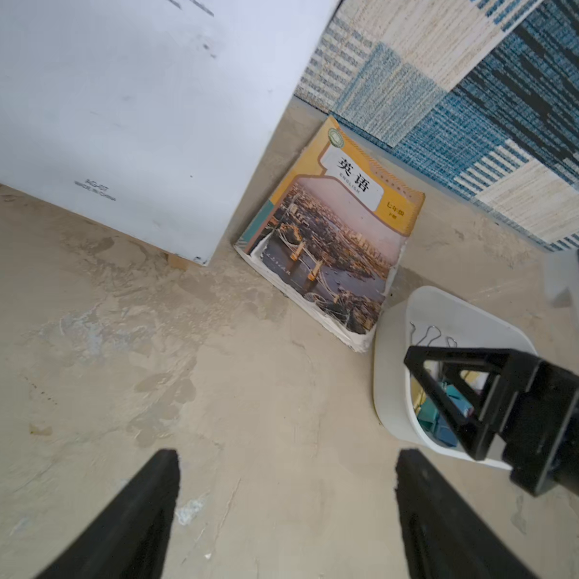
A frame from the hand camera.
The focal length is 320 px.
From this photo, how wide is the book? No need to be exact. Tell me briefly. Around 18 cm across.
